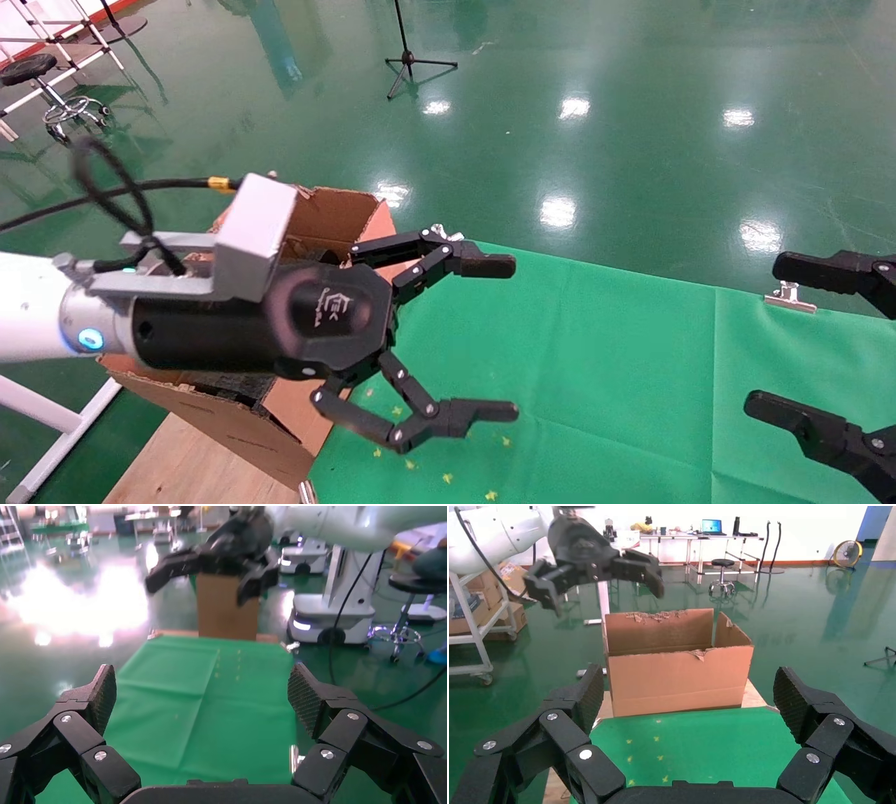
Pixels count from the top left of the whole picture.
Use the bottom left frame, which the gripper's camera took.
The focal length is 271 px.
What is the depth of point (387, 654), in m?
2.084
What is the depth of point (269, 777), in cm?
62.0
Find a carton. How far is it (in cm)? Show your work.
Pixel: (225, 606)
Opposite edges: (197, 605), (258, 609)
Span in pixels = √((258 − 197)² + (609 − 605)²) = 61 px
Physical span ≈ 39.3 cm
Depth = focal length × physical span / span in pixels = 271 × 39.3 / 61 = 174.6 cm
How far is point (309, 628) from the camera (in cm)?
221.8
